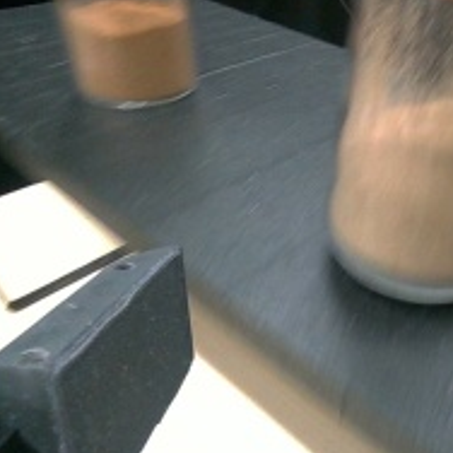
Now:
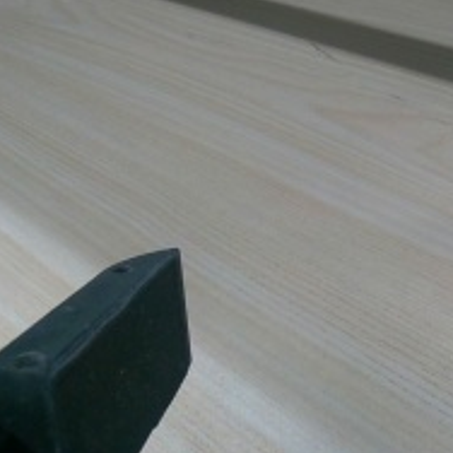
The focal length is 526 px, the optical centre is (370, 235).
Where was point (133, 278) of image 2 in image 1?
on the gripper
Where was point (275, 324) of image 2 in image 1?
out of view
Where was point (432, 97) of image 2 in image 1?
out of view
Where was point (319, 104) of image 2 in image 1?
out of view
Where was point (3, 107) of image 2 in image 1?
out of view
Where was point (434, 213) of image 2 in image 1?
out of view
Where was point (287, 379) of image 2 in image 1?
out of view
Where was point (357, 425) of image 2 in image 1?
out of view
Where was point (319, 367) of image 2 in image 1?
out of view
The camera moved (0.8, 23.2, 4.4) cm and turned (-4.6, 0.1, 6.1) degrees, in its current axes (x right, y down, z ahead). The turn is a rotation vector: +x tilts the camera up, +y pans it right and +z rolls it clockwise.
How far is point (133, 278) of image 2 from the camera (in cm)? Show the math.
Same point in image 1: it moves with the camera, so can't triangulate
Estimated depth ≈ 7.8 cm
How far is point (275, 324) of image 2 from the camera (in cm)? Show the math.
Same point in image 1: out of view, so can't triangulate
Estimated depth ≈ 16.4 cm
